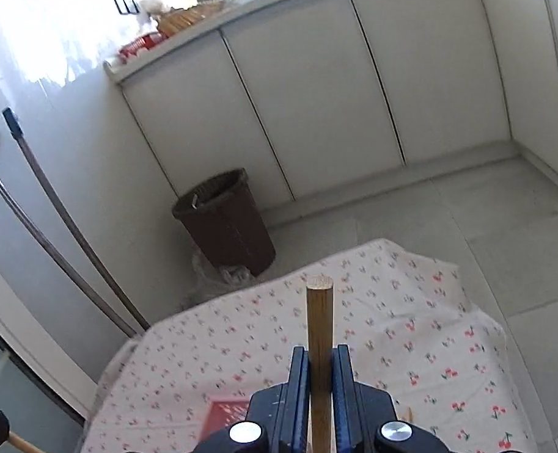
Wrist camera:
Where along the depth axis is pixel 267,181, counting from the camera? 52.0in
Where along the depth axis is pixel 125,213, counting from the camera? 42.3in
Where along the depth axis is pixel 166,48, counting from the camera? 43.1in
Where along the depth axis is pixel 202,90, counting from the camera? 46.1in
